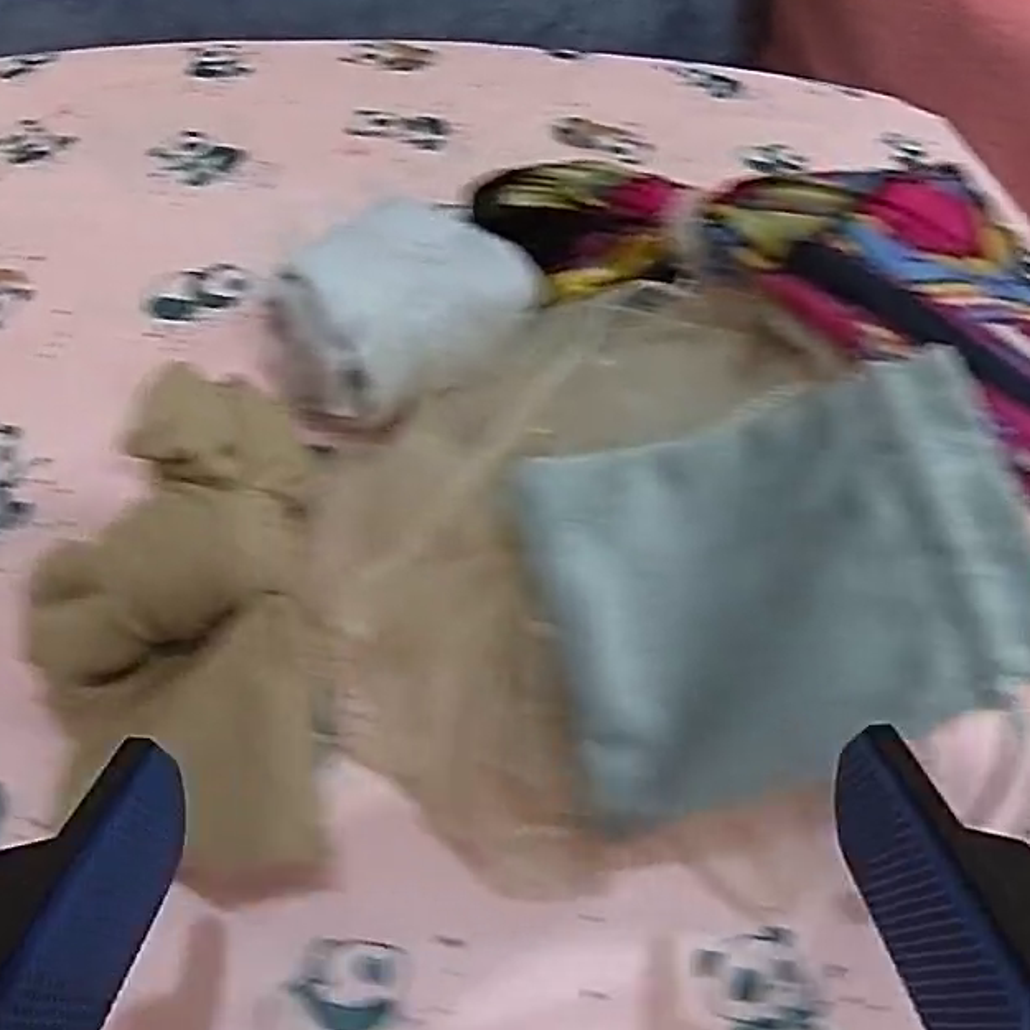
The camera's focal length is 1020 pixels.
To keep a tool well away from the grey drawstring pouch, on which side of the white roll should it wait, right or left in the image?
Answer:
left
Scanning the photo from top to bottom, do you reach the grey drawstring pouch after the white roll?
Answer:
yes
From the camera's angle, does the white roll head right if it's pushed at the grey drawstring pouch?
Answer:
yes
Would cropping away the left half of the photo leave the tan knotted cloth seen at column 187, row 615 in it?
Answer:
no
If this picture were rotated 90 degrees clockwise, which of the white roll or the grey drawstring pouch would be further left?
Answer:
the grey drawstring pouch
